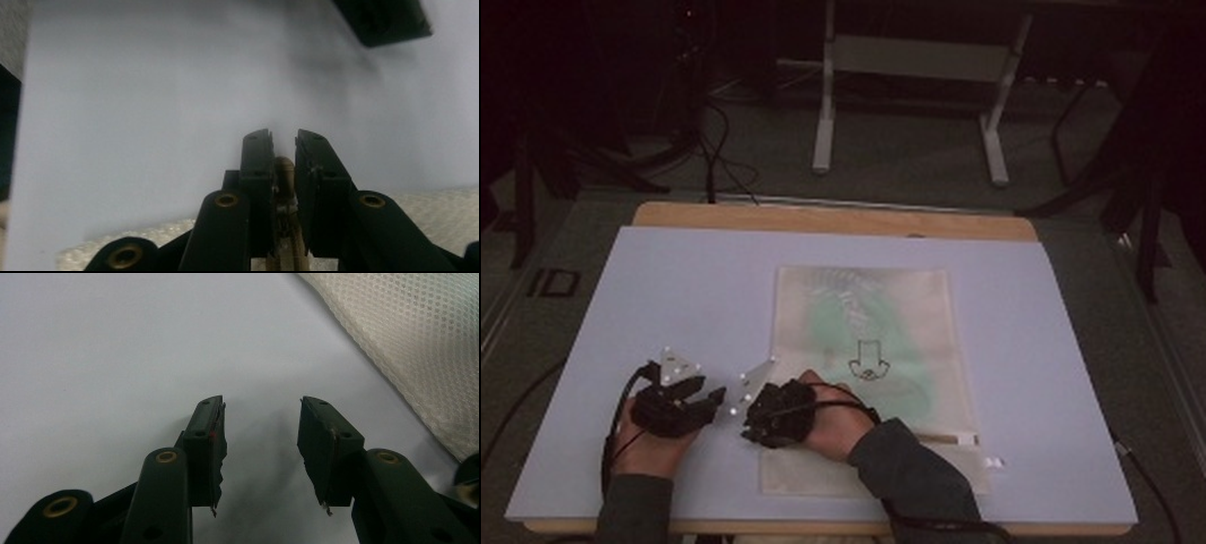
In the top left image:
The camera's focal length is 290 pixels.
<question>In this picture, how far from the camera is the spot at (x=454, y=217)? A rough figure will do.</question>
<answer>About 0.11m</answer>
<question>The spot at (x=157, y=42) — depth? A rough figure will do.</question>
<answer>About 0.14m</answer>
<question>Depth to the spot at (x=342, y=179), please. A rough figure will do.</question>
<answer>About 0.07m</answer>
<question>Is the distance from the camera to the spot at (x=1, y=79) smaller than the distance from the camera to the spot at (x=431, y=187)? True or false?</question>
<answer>False</answer>
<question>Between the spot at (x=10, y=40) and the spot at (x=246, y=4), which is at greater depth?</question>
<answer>The spot at (x=10, y=40)</answer>
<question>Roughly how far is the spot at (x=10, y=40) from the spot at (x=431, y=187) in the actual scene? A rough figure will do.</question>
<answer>About 1.26m</answer>
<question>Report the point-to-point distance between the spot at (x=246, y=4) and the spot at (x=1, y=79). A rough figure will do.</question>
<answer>About 0.30m</answer>
